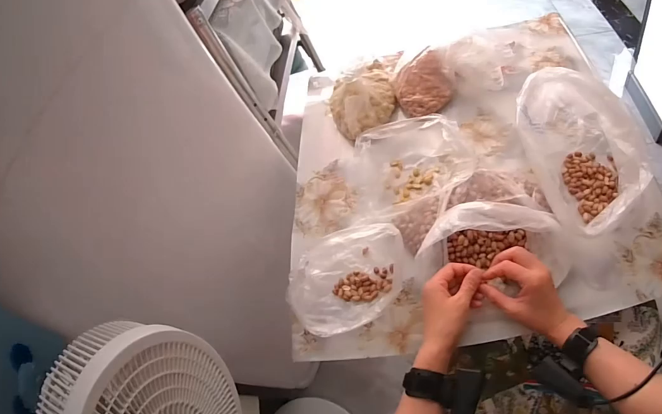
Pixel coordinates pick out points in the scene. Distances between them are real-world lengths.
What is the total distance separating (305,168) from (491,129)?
0.344 meters

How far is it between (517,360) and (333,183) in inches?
17.14

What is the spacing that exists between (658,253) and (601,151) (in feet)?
0.642

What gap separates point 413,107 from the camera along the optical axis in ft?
2.174

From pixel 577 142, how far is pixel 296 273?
0.486m

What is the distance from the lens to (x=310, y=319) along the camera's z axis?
1.771 ft

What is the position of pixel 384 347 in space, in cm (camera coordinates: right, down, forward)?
(6.7, 19.7, 51.8)

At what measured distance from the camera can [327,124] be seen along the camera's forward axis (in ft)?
2.464

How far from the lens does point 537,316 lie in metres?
0.408

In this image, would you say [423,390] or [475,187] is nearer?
[423,390]

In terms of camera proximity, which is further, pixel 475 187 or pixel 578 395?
pixel 475 187

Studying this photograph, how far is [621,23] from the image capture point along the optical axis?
4.042 feet

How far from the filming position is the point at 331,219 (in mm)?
648

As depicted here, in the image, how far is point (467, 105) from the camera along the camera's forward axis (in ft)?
2.139

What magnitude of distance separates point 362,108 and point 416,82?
0.111m

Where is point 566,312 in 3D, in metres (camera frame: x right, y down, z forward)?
(0.289, 0.143, 0.414)

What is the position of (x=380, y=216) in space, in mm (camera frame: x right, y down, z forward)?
(74, 13, 575)

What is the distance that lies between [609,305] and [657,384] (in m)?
0.166

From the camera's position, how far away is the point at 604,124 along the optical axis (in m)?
0.501

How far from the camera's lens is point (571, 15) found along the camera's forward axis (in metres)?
1.312
